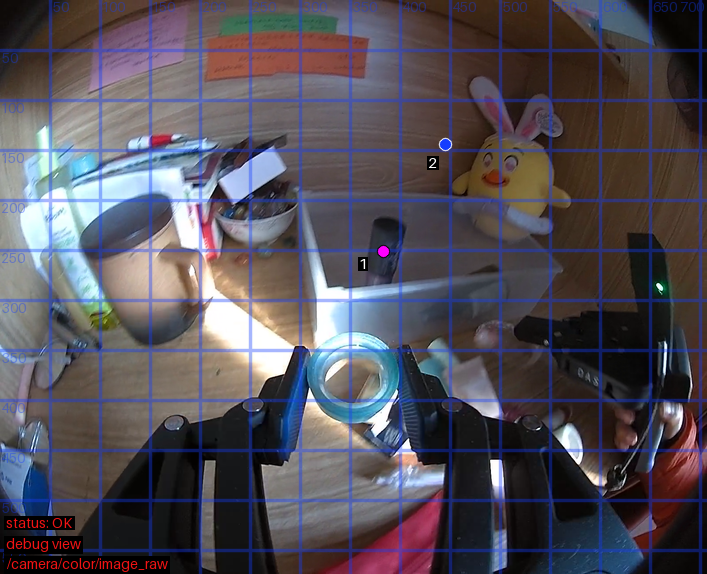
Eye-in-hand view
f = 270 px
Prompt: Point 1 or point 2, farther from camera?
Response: point 2

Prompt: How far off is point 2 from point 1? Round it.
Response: 31 cm

